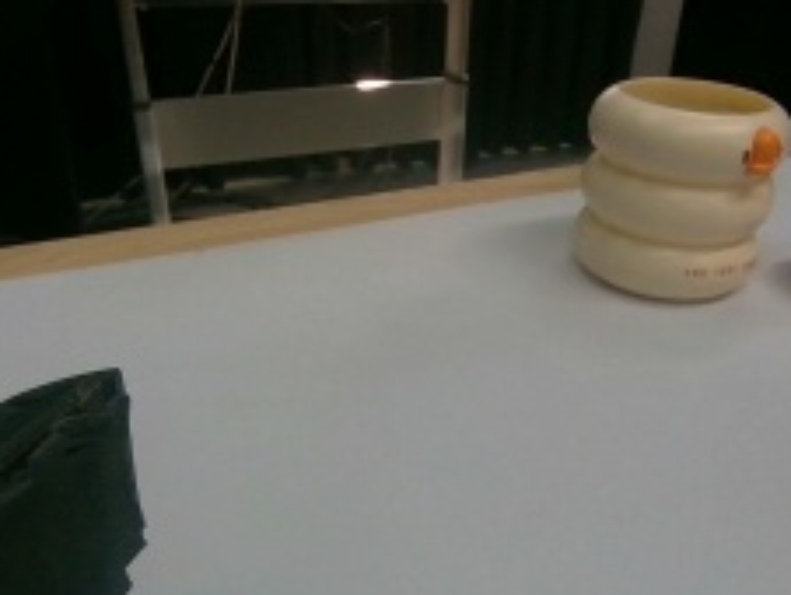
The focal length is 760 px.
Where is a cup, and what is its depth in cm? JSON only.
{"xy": [691, 138], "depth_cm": 36.3}
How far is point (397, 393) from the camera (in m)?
0.330
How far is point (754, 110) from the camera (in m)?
0.399
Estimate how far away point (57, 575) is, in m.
0.071
